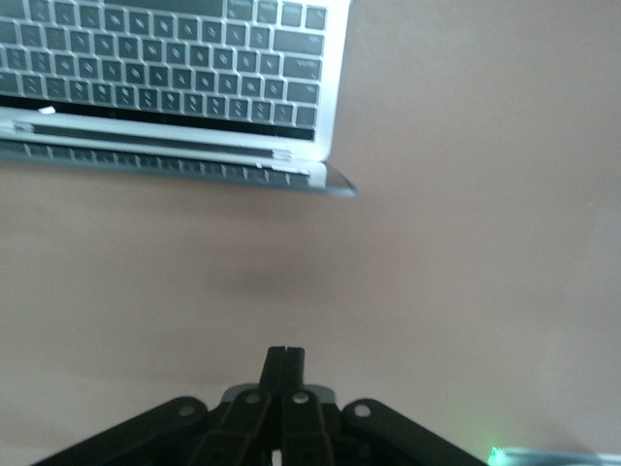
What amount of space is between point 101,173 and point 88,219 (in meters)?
0.048

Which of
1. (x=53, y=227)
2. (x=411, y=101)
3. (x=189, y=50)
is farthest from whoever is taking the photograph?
(x=53, y=227)

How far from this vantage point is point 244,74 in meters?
0.305

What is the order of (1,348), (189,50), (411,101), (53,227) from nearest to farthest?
(189,50), (411,101), (53,227), (1,348)

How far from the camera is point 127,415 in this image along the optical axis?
43.2 centimetres

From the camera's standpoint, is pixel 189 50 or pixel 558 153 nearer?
pixel 189 50

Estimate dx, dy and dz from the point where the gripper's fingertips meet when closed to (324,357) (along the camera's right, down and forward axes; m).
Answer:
(0.023, 0.074, 0.243)

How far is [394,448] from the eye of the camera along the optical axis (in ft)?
0.309

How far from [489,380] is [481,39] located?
13.76 inches

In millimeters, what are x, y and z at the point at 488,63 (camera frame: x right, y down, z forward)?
(147, -143, 311)

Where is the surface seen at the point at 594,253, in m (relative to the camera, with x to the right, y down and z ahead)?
(0.280, 0.019, 0.370)

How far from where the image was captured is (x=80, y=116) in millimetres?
315

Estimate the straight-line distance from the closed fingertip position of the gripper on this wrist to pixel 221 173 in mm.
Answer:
191

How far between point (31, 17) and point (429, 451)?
15.22 inches

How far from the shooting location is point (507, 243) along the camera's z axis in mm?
365

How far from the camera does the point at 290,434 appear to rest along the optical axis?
0.311ft

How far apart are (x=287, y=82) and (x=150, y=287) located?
9.42 inches

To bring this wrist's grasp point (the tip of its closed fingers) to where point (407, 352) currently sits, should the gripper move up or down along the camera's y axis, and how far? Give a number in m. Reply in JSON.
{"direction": "down", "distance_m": 0.069}

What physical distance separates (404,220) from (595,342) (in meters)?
0.261

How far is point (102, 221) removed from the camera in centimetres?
35.3

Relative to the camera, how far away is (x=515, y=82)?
0.317 meters

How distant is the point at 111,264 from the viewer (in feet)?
1.207

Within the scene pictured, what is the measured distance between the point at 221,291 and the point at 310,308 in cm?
9.2

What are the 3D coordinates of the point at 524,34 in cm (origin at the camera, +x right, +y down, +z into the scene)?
(17.3, -16.4, 30.5)

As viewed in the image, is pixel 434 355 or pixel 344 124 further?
pixel 434 355

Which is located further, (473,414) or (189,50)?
(473,414)

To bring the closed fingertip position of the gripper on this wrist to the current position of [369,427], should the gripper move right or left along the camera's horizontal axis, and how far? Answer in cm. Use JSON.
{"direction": "right", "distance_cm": 2.6}
